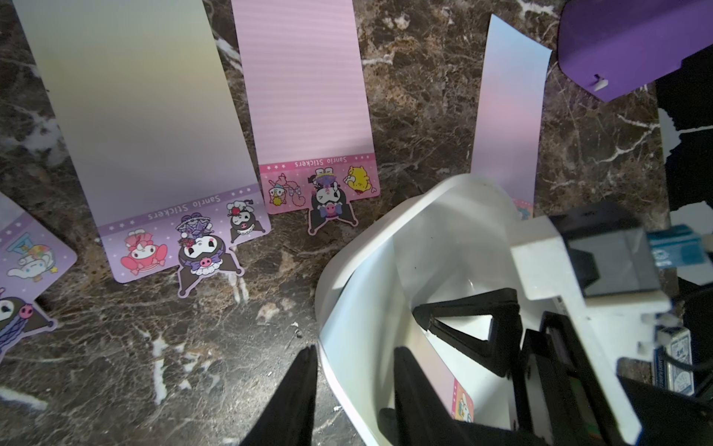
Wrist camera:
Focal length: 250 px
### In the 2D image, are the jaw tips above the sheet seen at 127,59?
No.

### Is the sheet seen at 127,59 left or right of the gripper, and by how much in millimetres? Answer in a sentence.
The lateral shift required before the jaws line up with the sheet seen at 127,59 is 138 millimetres left.

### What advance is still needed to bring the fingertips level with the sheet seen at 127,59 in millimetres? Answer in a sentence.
Along the tool axis, the sheet seen at 127,59 sits beyond the tool tip by 116 millimetres.

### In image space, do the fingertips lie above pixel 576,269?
No.

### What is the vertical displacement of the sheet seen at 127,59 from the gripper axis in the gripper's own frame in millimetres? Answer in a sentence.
According to the wrist camera, the sheet seen at 127,59 sits relative to the claw's center line at 99 millimetres up.

